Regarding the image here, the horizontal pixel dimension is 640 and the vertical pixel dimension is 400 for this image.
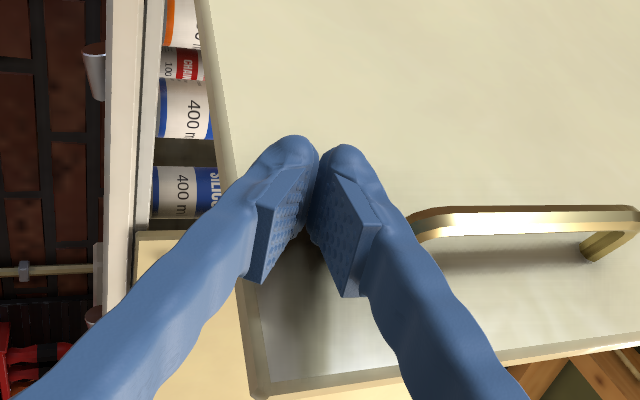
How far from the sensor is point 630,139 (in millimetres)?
283

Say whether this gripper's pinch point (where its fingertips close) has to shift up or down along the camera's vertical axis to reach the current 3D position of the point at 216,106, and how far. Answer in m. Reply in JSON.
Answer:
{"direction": "up", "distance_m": 0.030}

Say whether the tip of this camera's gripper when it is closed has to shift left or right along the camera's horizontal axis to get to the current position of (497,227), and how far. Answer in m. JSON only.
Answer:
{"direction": "right", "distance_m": 0.059}

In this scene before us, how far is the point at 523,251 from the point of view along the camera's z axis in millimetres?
212

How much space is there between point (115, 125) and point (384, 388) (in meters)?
0.66

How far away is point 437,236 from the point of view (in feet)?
0.54

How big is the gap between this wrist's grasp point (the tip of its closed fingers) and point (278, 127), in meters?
0.04

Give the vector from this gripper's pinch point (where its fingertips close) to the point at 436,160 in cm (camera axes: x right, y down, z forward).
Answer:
(5.1, -1.1, 4.7)

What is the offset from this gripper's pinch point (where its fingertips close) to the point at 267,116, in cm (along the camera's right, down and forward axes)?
(-1.8, -2.6, 2.9)

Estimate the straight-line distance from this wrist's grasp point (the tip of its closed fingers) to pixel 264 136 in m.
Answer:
0.03

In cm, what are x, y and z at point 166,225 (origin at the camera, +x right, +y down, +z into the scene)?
(-25.4, 4.2, 89.0)

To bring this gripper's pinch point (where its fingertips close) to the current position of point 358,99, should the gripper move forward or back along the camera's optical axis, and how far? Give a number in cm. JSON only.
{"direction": "forward", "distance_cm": 5.2}

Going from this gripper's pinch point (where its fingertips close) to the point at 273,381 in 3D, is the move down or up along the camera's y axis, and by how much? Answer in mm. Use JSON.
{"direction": "down", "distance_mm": 57}

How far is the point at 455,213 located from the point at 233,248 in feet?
0.24

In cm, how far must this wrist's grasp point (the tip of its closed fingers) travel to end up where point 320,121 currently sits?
4.5

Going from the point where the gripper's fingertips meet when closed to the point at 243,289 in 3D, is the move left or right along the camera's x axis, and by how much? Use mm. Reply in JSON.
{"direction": "left", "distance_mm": 21}

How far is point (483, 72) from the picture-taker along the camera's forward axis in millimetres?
271

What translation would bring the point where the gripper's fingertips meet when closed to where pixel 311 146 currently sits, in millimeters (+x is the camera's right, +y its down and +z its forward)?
(0, -10, -17)

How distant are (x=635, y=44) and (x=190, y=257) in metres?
0.35

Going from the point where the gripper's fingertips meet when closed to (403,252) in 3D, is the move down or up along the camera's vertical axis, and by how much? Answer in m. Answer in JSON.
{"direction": "down", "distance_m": 0.019}
